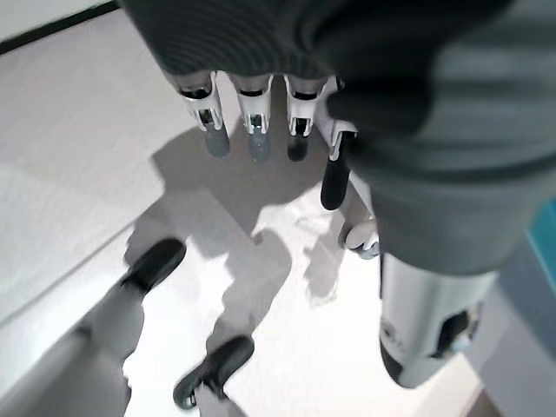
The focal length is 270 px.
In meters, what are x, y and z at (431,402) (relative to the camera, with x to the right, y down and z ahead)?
(0.533, 0.584, 0.911)

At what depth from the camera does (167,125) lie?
2.054 feet

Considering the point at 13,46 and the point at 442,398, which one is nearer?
the point at 13,46

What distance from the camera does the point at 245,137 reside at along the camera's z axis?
0.69 meters

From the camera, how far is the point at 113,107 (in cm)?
58.9

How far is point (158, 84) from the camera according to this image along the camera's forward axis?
622 mm

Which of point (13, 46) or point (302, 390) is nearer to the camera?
point (13, 46)

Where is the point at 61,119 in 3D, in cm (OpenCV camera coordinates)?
(-43.4, -22.6, 55.0)

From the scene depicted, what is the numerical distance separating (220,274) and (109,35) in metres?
0.59

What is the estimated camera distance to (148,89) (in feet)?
2.02

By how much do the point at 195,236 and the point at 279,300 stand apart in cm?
28.0

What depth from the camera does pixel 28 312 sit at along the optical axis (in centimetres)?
53.0

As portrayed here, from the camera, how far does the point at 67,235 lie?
55.4cm

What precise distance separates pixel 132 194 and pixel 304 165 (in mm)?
438

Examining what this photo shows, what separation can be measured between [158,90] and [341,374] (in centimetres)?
89.6

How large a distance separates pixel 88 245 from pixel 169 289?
192 millimetres

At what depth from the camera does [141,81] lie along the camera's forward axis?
2.002 feet

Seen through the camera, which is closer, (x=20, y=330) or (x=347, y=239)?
(x=20, y=330)

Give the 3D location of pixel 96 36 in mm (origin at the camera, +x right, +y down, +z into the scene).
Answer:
(-384, -421, 584)

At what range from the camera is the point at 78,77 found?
0.57m

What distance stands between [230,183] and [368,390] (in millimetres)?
743
